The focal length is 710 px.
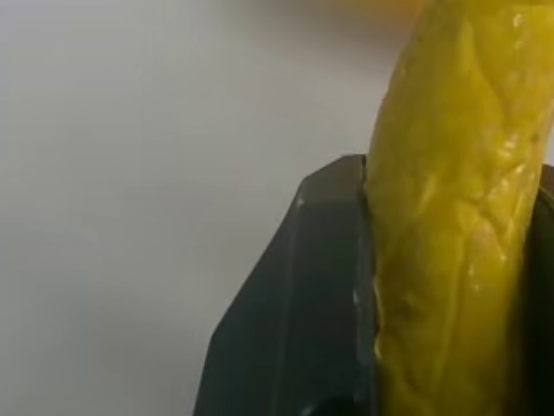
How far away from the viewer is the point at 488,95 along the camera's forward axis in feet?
0.215

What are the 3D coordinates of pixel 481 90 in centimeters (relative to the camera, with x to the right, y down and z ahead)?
(2.0, -1.1, 6.6)

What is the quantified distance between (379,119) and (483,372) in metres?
0.027

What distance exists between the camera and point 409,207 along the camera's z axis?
6.7 cm

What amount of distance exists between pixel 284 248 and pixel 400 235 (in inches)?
0.44

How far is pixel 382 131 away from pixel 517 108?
14mm

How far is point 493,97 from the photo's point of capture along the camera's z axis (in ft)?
0.215

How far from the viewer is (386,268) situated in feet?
0.224

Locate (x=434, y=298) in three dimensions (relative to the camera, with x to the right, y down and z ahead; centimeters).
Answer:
(1.5, 0.8, 6.6)

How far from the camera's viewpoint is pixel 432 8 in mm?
71

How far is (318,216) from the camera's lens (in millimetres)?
70

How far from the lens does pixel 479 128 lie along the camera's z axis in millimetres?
66

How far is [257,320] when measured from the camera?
0.062 m

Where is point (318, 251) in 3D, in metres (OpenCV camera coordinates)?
(0.004, 0.004, 0.065)

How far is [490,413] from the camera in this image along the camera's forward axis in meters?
0.066

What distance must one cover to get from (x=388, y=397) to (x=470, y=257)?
1.5 cm
